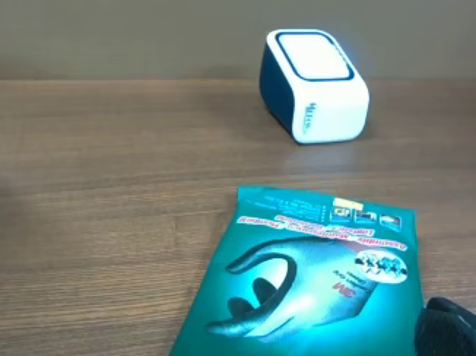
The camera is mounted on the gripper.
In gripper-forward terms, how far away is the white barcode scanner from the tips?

Still 392 mm.

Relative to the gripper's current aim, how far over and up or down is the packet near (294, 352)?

Adjust 63 mm to the right and 134 mm down.

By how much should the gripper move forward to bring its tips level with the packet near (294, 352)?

It's 113 mm.

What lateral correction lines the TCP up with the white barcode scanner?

About 136 mm to the right, I think.

